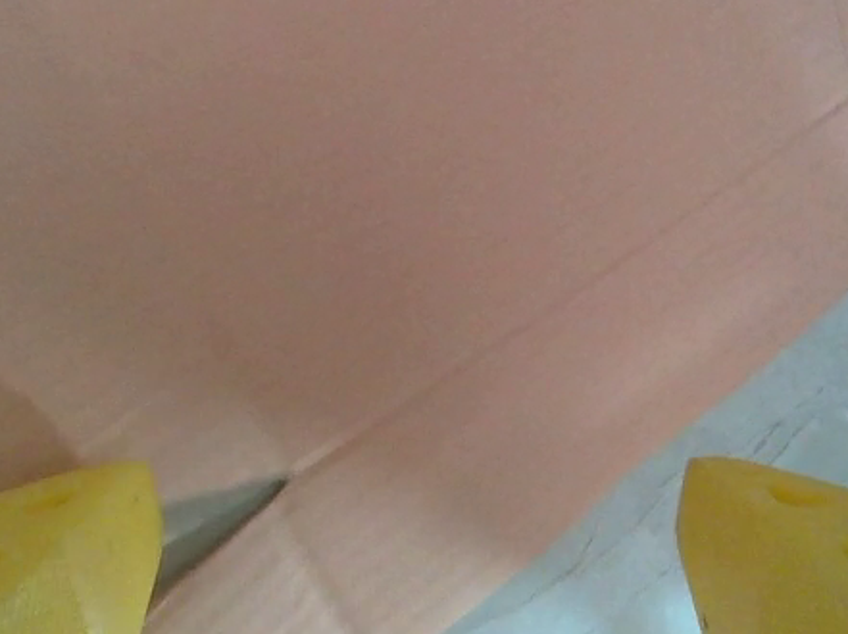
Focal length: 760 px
The in-plane displacement between the gripper axis and the paper box seen at (387, 97) amounts to 0 cm to the left and 4 cm up.
The paper box seen at (387, 97) appears at a camera distance of 11 cm.
